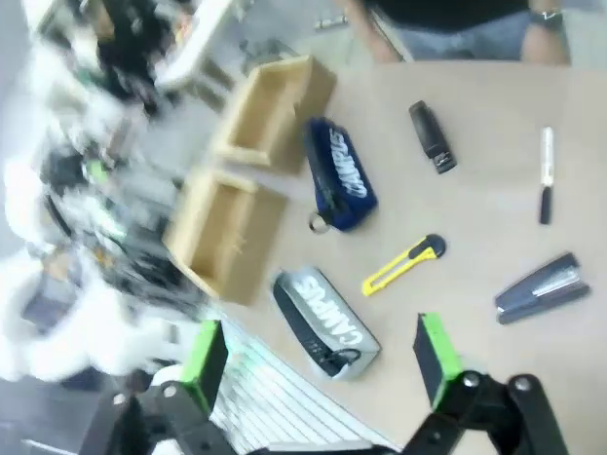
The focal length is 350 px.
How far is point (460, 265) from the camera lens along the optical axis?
0.435 metres

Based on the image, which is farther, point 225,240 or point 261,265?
point 225,240

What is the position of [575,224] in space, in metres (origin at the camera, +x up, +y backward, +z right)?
(0.005, -0.335, 0.330)

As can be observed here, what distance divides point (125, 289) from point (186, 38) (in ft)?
5.687

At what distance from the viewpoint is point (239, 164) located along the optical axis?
904mm

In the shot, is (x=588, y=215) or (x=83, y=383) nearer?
(x=588, y=215)

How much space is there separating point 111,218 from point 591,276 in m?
2.537

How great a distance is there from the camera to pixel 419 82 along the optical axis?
0.563m

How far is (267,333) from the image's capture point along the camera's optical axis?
0.660 m

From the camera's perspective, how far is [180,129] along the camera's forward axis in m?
3.691

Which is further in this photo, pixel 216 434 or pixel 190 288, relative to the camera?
pixel 190 288

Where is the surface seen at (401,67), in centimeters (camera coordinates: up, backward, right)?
(30.3, -60.1, 18.7)

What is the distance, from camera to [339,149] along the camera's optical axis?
2.037ft

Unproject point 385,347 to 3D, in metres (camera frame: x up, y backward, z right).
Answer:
(-0.173, -0.478, 0.119)

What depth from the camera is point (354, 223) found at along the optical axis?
557 millimetres

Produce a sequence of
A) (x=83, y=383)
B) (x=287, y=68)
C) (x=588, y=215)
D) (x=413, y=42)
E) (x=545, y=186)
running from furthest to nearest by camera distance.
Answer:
(x=83, y=383) > (x=287, y=68) > (x=413, y=42) > (x=545, y=186) > (x=588, y=215)

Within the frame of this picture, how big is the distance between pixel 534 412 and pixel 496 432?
0.016 metres

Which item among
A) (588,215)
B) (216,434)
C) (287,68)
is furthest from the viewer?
(287,68)

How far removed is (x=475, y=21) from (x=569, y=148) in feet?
1.001

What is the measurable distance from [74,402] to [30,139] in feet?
12.628

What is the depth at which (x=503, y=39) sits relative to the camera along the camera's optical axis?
1.645ft

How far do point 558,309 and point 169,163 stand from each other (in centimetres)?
381.8

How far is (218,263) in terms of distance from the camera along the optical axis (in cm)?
84.1
